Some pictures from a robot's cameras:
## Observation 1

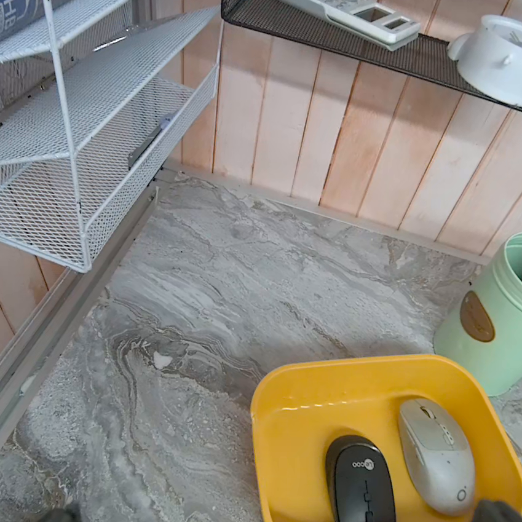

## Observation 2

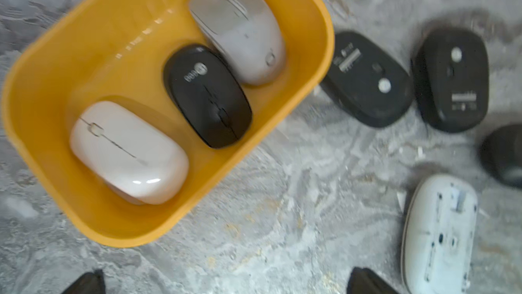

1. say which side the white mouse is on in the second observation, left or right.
Left
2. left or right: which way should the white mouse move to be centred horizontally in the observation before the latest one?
Left
